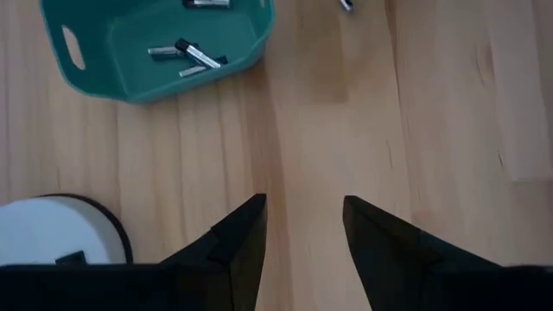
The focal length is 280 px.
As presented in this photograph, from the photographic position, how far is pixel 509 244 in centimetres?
24.4

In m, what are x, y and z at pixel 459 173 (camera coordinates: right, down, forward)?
(0.162, 0.013, 0.248)

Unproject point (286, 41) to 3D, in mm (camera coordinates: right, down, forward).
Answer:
(7, -107, 255)

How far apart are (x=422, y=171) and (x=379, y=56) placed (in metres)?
0.111

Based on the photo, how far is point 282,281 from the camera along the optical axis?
0.240 metres

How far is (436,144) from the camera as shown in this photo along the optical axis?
0.250m

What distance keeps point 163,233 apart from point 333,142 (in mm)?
168

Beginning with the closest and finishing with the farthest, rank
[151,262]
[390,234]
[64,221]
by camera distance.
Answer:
[390,234], [64,221], [151,262]

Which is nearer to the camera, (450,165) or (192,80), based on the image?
(192,80)

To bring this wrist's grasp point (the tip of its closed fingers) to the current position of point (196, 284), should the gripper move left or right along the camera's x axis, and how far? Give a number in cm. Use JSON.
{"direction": "left", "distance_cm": 2.2}

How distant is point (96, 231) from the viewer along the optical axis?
0.706 feet

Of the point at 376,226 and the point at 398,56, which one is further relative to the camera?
the point at 398,56

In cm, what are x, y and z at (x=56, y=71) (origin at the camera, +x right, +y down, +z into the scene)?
(-20.2, -7.9, 25.1)

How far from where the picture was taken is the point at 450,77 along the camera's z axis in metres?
0.254

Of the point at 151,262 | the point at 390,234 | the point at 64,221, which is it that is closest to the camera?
the point at 390,234

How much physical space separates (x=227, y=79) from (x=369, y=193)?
0.163 m

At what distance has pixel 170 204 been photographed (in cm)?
24.4

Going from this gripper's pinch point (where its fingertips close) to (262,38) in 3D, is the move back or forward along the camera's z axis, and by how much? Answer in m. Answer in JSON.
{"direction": "forward", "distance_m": 0.086}

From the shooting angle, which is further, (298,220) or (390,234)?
(298,220)

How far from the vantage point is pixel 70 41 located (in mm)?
218

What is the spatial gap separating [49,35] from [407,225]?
24.8cm

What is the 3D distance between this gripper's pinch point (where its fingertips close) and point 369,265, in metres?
0.034

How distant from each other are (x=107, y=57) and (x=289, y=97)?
16.4cm

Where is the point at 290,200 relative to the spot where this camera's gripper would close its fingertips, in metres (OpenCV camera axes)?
(0.001, 0.018, 0.135)

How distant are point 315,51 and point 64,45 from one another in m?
0.198

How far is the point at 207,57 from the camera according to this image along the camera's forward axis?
0.780ft

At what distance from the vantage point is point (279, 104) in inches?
9.87
